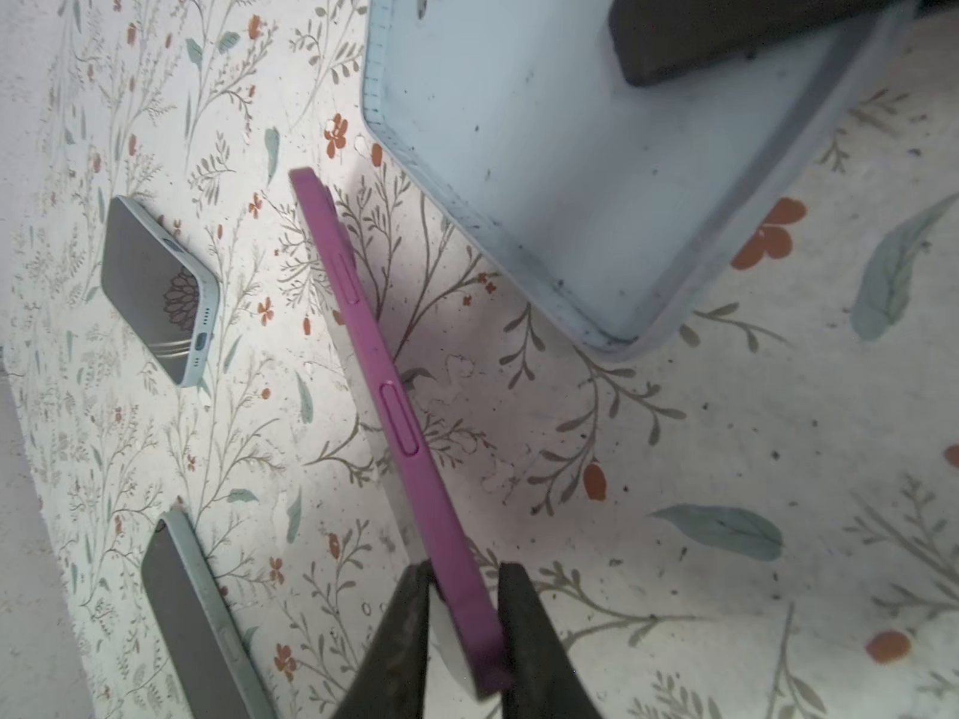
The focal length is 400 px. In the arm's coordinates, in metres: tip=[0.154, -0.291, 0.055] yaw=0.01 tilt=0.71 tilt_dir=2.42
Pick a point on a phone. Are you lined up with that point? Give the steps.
Phone: at (383, 385)
Where the gripper would land if lowered straight down: (539, 514)
Error right in the picture ~ -0.016 m
Error up in the picture ~ 0.045 m
Picture right, in the arm's axes = (cos(yaw), sin(yaw)) = (cos(0.01), sin(0.01)) = (1.000, 0.010)
Picture up, in the arm's axes = (-sin(yaw), cos(yaw)) = (-0.010, 1.000)
Move = error right * picture right + error up * picture up = -0.016 * (1.000, 0.010) + 0.045 * (-0.010, 1.000) = (-0.016, 0.045) m
Goal = tip + move = (0.154, -0.291) + (-0.016, 0.045) = (0.138, -0.246) m
Distance to move = sqrt((-0.016)**2 + 0.045**2) = 0.048 m
Lined up (within 0.02 m)? 0.048 >= 0.02, so no
